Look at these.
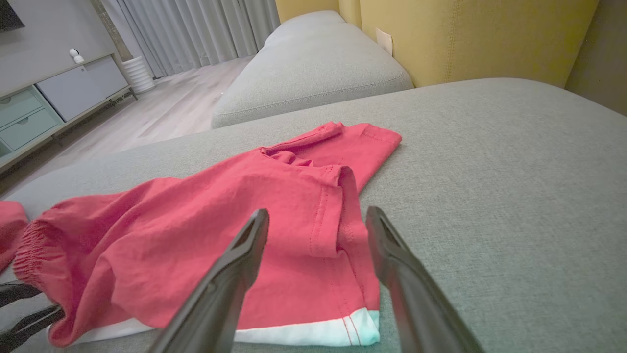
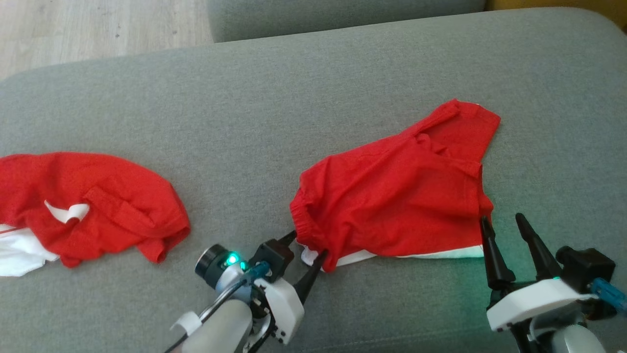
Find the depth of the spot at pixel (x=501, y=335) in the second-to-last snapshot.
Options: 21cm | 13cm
13cm

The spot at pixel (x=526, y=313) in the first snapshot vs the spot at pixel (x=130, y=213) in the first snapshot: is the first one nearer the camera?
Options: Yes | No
Yes

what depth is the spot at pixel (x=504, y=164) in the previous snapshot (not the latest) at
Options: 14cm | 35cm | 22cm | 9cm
22cm

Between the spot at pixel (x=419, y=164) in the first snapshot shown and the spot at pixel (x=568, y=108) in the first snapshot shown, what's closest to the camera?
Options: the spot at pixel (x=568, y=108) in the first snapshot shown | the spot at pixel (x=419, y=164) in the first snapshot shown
the spot at pixel (x=419, y=164) in the first snapshot shown

